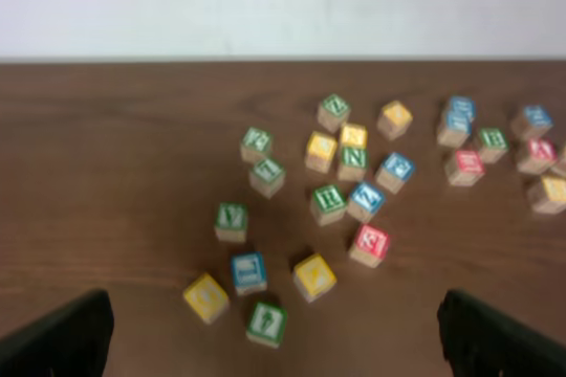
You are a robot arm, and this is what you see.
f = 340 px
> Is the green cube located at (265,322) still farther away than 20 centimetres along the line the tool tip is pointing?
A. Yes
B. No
B.
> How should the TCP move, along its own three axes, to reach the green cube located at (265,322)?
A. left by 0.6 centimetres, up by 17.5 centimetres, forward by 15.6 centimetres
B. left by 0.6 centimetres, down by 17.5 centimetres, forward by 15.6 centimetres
B.
